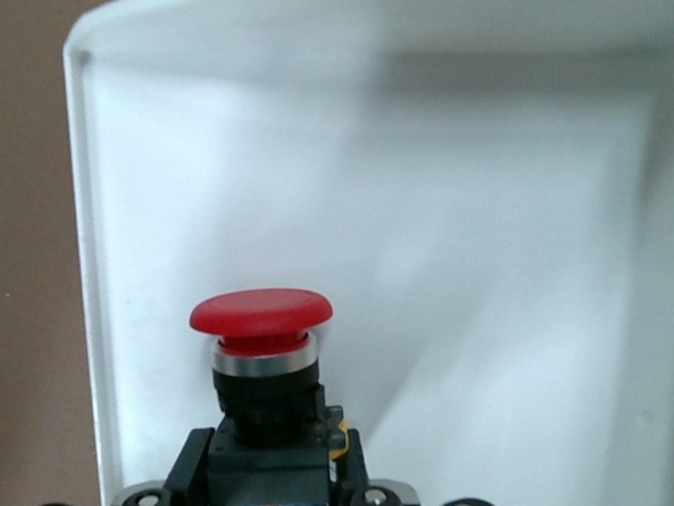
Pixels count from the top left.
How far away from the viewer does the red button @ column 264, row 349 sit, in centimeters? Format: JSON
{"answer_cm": 14.3}
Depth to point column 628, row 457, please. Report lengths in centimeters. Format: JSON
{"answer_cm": 19.9}
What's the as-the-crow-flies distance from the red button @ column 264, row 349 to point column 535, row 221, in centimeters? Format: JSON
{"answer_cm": 10.4}
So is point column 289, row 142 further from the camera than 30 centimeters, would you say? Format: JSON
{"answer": false}
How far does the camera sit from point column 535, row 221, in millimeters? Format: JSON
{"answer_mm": 181}
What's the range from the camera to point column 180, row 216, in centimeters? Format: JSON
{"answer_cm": 16.4}
